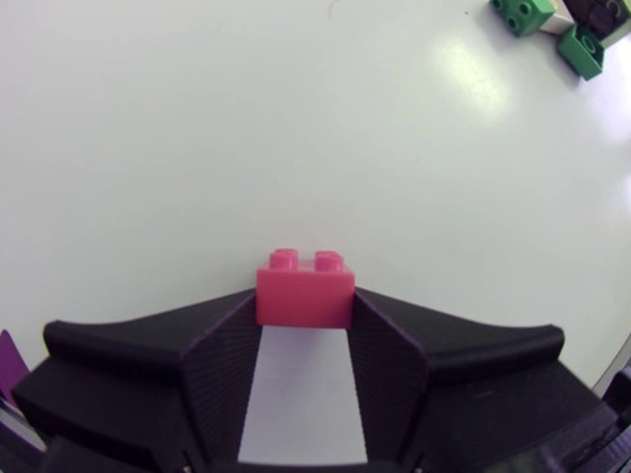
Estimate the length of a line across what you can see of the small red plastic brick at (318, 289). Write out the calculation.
True size ≈ 3.3 cm
Endpoints: (257, 286), (353, 291)
Size in pixels = √((353 − 257)² + (291 − 286)²) = 96 px
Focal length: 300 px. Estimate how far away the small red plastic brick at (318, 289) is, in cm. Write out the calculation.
Depth = focal length × true size ÷ size in pixels = 300 × 3.3 ÷ 96 = 10.3 cm
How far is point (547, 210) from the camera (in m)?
0.12
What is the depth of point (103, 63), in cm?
14.4
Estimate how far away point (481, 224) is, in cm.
12.4
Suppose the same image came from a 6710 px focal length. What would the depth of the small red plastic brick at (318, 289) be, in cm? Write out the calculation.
Depth = focal length × true size ÷ size in pixels = 6710 × 3.3 ÷ 96 = 230.7 cm
